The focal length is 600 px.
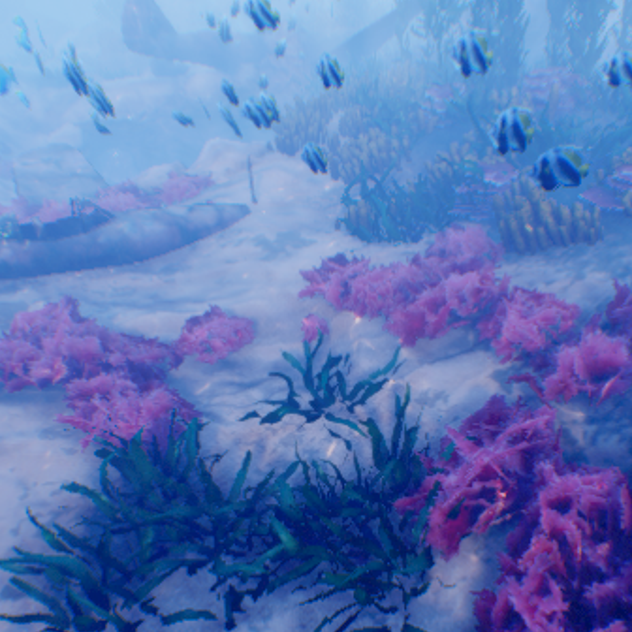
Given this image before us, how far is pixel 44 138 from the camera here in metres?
25.0

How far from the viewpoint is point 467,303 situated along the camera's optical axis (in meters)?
8.17

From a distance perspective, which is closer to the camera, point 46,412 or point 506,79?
point 46,412

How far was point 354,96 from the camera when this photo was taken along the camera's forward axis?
18.0m

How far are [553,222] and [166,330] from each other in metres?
6.43

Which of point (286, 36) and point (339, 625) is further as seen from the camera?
point (286, 36)

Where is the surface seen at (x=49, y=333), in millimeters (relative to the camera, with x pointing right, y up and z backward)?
(-3750, -324, -8769)

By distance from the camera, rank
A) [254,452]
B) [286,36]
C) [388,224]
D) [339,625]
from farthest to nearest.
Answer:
1. [286,36]
2. [388,224]
3. [254,452]
4. [339,625]

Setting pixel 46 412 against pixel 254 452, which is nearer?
pixel 254 452

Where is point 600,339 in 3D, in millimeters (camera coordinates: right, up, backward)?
(2967, -273, -6203)

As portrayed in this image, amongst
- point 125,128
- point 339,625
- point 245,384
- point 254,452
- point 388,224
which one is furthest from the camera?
point 125,128

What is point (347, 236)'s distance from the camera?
1267 cm

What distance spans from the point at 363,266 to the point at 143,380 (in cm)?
399

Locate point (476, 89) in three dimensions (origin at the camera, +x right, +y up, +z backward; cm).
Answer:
(351, 474, -1406)

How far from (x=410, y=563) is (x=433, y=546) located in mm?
703

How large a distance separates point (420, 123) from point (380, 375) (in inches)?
359

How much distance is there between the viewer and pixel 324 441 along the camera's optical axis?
6949 mm

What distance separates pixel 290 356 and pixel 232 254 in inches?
188

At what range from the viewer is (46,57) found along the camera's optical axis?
37.3 m

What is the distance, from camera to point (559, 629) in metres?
3.99

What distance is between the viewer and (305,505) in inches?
233

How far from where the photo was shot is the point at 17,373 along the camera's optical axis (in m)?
7.90

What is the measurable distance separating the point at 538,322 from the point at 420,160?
824 cm
